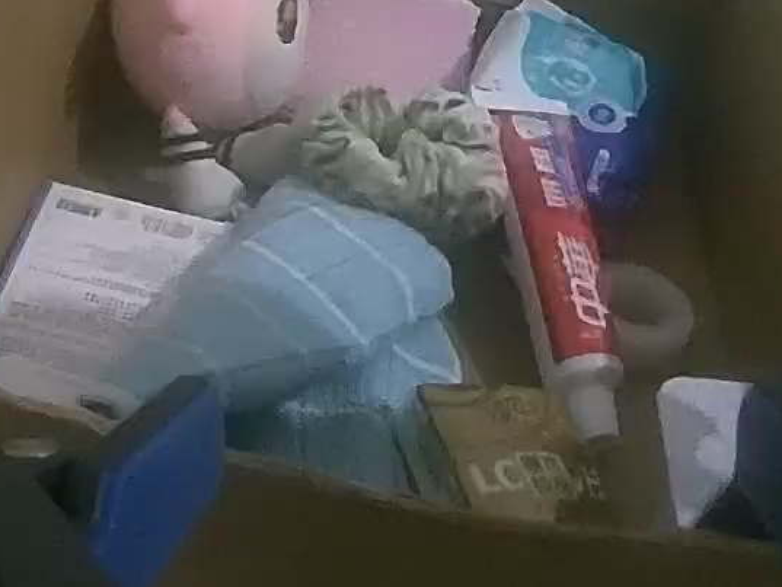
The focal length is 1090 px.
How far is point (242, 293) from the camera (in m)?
0.293
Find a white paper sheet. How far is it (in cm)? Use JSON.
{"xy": [80, 278], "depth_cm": 33.0}
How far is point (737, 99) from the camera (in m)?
0.472
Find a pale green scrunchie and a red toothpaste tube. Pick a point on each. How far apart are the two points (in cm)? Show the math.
Pale green scrunchie: at (408, 155), depth ≈ 37.7 cm
Red toothpaste tube: at (561, 286), depth ≈ 37.7 cm
Gap across the image ≈ 7.0 cm
Depth gap = 37.7 - 37.7 = 0.0 cm
Straight-line distance = √(gap across the image² + depth gap²) = √(7.0² + 0.0²) = 7.0 cm
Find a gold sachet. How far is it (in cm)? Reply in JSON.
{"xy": [510, 453], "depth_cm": 30.2}
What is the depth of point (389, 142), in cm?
40.6
